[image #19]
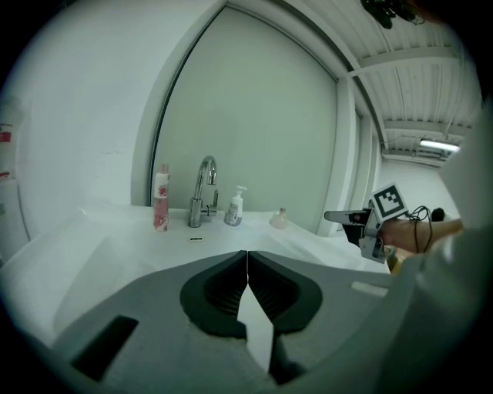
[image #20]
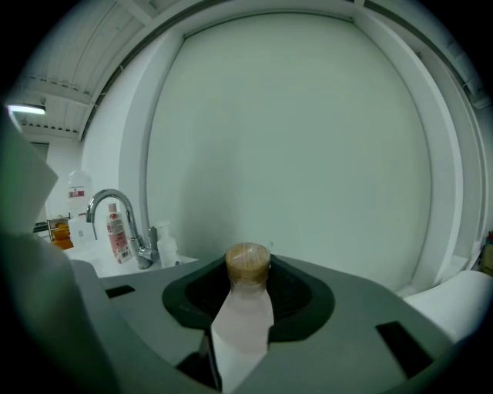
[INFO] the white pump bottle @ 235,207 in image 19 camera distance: 18.2 inches
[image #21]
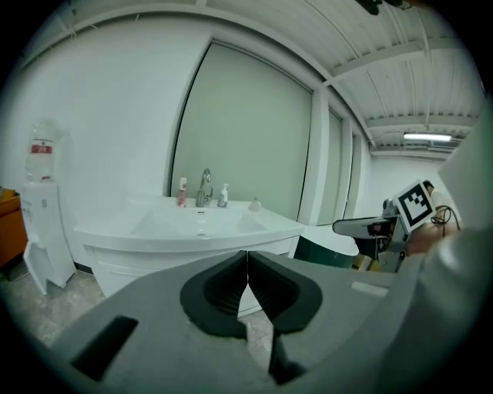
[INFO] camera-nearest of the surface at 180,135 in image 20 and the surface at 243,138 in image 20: the surface at 243,138 in image 20
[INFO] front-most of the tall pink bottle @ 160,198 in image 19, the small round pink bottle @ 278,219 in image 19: the tall pink bottle
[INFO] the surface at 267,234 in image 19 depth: 19.8 inches
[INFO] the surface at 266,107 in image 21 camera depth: 41.8 inches
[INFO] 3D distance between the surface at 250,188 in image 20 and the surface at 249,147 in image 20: 5.6 inches
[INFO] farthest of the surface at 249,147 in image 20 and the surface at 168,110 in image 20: the surface at 168,110 in image 20
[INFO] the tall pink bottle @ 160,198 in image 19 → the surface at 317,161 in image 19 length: 45.1 inches
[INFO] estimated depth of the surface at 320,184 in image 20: 13.2 inches
